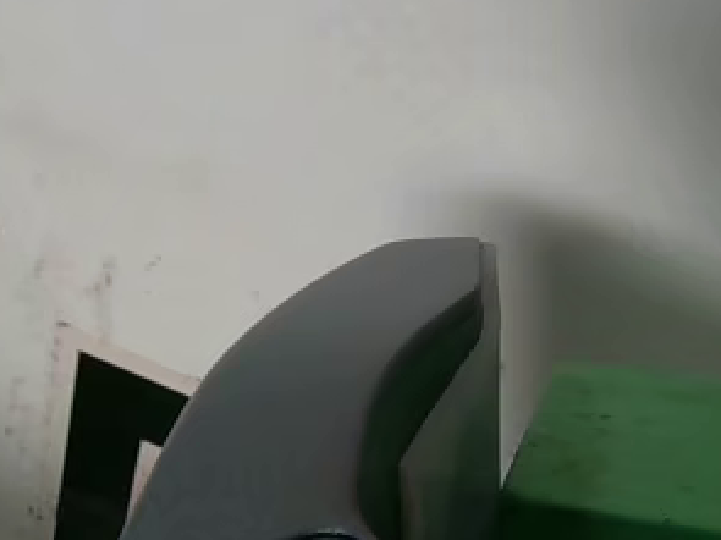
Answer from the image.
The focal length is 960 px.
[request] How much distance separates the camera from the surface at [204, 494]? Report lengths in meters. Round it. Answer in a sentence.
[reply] Relative to the camera, the surface at [204, 494] sits at a depth of 0.08 meters.
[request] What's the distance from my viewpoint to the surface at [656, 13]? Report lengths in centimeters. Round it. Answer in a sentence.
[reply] Measured from the camera, the surface at [656, 13] is 15 centimeters away.
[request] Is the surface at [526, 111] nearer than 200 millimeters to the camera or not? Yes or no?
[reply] yes
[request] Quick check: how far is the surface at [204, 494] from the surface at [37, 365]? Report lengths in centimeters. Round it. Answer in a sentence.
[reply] The 3D distance between the surface at [204, 494] and the surface at [37, 365] comes to 16 centimeters.
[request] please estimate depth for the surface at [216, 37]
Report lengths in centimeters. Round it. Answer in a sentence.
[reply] The range from the camera to the surface at [216, 37] is 18 centimeters.
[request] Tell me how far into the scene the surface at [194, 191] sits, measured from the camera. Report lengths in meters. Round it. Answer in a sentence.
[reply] Along the camera's viewing axis, the surface at [194, 191] is 0.19 meters out.
